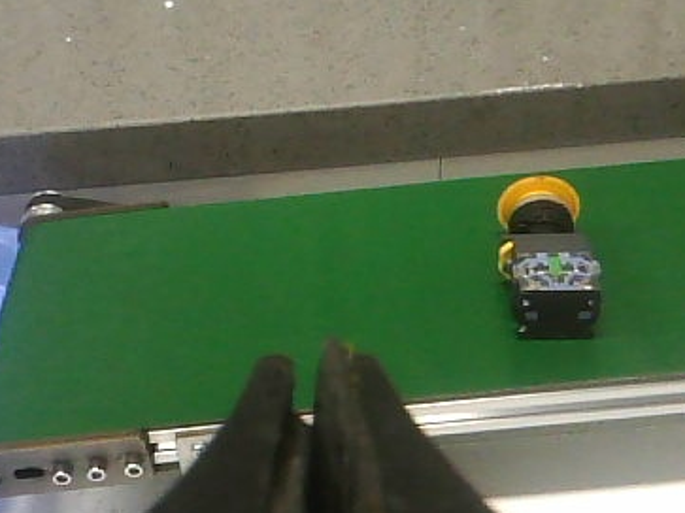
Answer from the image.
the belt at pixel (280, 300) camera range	42.5 centimeters.
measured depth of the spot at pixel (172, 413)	37.8 centimeters.
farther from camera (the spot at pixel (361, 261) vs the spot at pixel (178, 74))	The spot at pixel (178, 74).
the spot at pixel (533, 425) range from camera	38.9 centimeters.
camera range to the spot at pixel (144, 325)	41.7 centimeters.
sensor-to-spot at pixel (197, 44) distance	57.3 centimeters.
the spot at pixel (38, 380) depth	39.5 centimeters.
